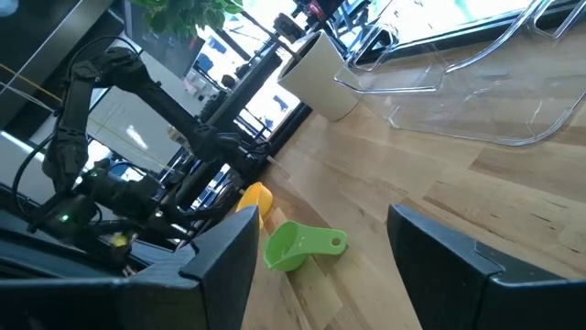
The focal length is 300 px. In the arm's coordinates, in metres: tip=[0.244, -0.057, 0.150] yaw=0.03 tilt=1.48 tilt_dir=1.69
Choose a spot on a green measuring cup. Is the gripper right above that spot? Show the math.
Green measuring cup: at (298, 239)
Going straight down, the gripper lands: below the image
Gap right in the image ≈ -0.141 m
Gap up in the image ≈ 0.196 m
Image right, in the arm's axes = (cos(yaw), sin(yaw)) = (cos(0.03), sin(0.03)) = (1.000, 0.030)
Image up, in the arm's axes = (-sin(yaw), cos(yaw)) = (-0.030, 1.000)
Move = gap right * image right + gap up * image up = -0.141 * (1.000, 0.030) + 0.196 * (-0.030, 1.000) = (-0.147, 0.192) m
Goal = tip + move = (0.244, -0.057) + (-0.147, 0.192) = (0.097, 0.135) m
Distance to move = sqrt((-0.147)^2 + 0.192^2) = 0.242 m
Lined up (within 0.02 m)? 0.242 >= 0.02, so no
